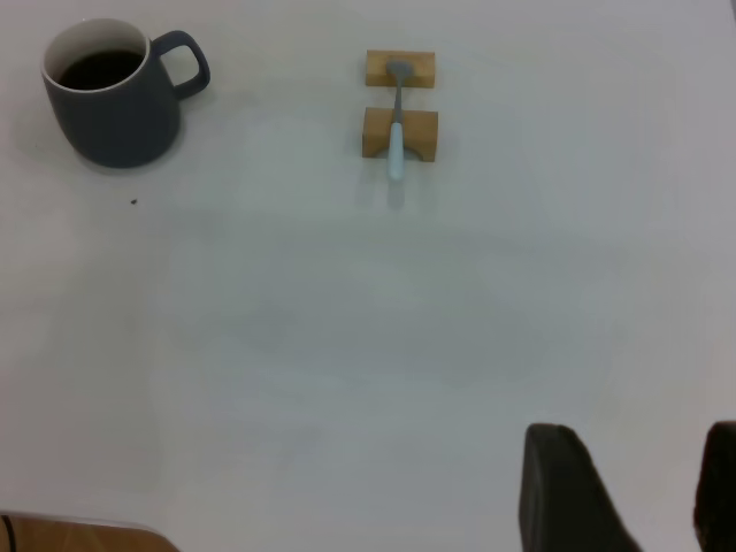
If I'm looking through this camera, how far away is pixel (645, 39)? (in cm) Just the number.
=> 65.8
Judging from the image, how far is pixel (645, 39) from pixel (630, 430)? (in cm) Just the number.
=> 38.5
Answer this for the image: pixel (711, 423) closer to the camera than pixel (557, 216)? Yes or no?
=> yes
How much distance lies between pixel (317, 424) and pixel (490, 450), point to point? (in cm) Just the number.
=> 11.5
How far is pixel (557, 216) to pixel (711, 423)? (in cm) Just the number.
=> 18.7
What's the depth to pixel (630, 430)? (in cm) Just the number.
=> 47.1
